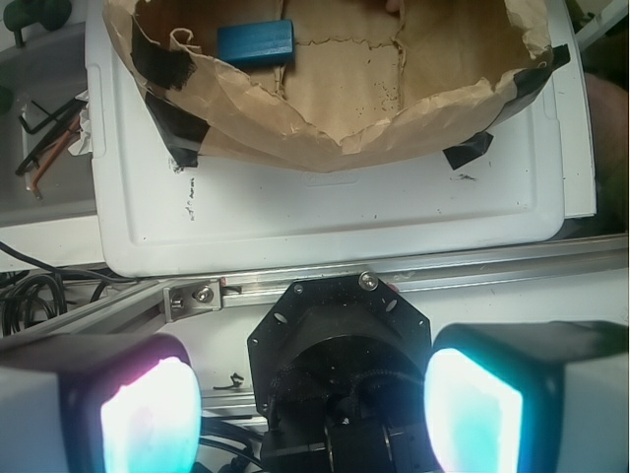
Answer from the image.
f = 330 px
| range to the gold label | Not in frame |
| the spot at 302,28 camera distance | 9.4 inches |
